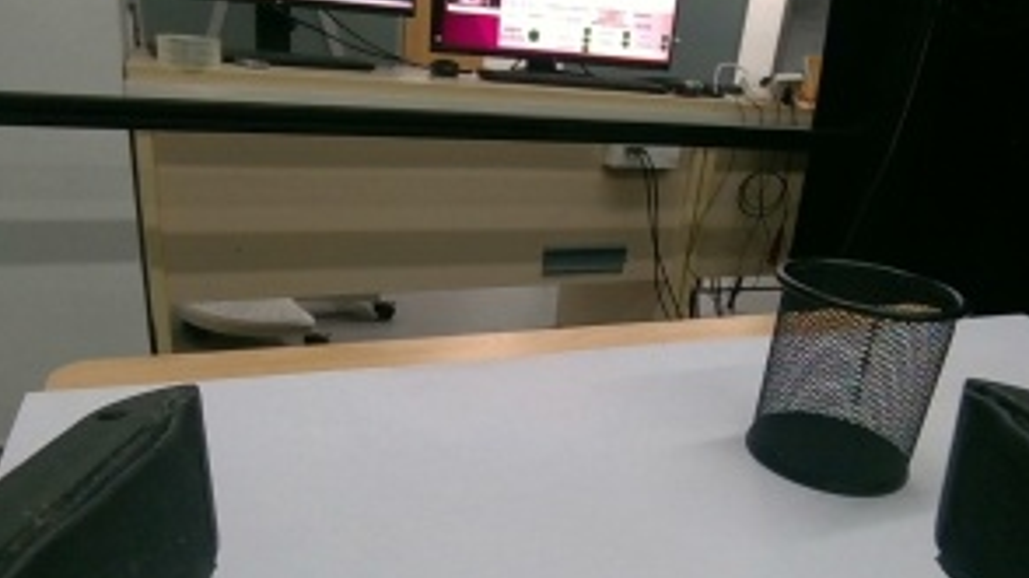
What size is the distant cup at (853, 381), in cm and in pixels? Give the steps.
True size ≈ 12.8 cm
Endpoints: (832, 493), (877, 262)
Apparent size = √((877 − 832)² + (493 − 262)²) = 235 px
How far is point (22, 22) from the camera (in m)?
1.157
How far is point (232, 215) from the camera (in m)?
1.414
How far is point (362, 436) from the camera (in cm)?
39.7
